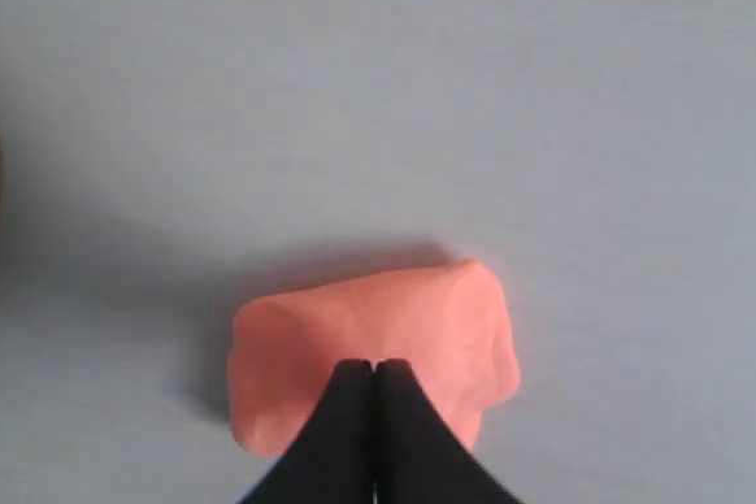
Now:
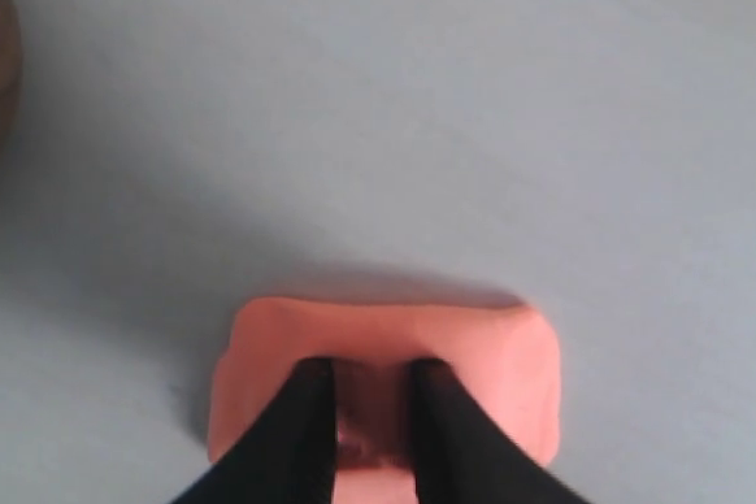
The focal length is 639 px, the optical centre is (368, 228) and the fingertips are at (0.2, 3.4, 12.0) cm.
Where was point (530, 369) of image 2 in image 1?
[475, 314]
